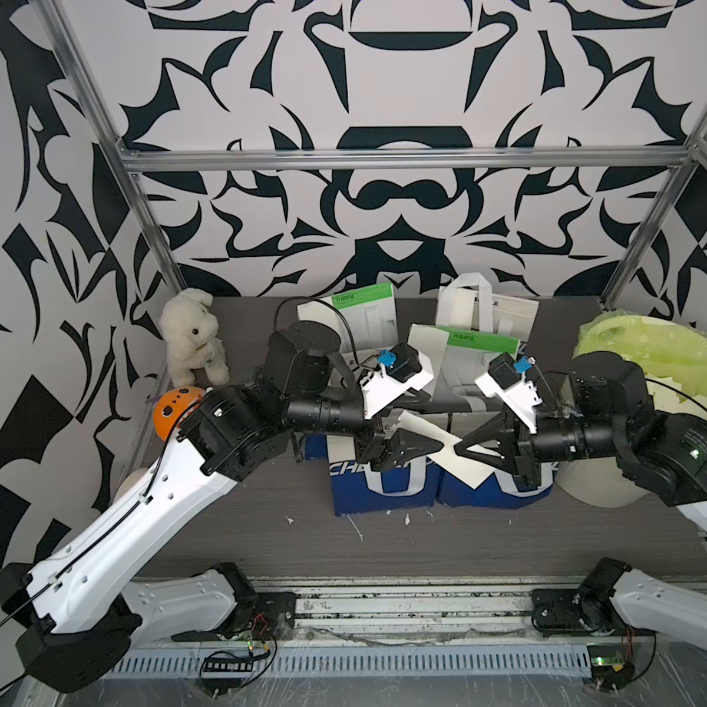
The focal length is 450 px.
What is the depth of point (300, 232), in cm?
112.9
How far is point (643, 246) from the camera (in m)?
1.124
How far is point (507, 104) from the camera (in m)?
0.900
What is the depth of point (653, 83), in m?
0.871
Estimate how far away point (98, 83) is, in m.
0.861
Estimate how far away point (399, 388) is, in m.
0.479
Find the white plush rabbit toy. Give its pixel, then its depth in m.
(191, 327), 0.929 m
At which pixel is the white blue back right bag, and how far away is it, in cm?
(466, 301), 89.4 cm
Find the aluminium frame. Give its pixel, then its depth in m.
(680, 155), 0.959 m
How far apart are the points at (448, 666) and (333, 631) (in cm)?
19.0
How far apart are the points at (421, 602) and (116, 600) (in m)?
0.517
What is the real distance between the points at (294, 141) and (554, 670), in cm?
107.8
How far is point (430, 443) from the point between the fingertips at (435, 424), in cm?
4.9
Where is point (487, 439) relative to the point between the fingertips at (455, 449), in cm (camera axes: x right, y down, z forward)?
3.4, -2.0, -3.5
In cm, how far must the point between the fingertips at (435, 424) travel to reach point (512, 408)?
10.1
